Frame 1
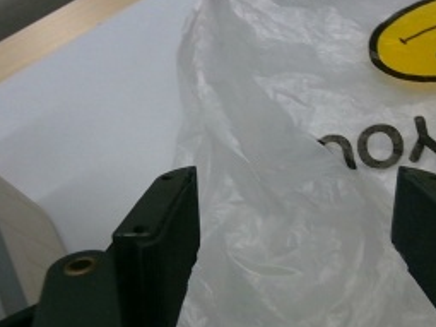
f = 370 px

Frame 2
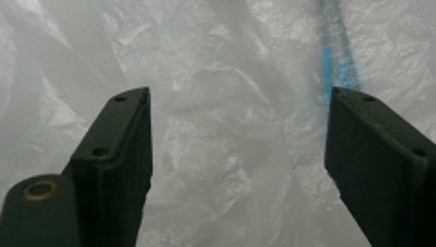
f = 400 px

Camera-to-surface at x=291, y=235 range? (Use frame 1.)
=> 20.7 centimetres
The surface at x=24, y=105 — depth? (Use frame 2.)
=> 15.8 centimetres
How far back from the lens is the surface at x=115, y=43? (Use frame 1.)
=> 34.2 centimetres
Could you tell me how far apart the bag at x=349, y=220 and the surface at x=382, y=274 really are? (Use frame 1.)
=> 3.4 centimetres
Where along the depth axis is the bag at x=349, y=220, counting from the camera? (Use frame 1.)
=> 20.2 centimetres
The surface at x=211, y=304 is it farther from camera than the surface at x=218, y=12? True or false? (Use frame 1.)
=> False
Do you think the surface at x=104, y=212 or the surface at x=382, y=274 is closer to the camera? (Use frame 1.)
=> The surface at x=382, y=274
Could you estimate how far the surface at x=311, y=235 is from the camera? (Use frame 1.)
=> 20.3 centimetres
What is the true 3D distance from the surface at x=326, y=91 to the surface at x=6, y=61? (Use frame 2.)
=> 13.2 centimetres
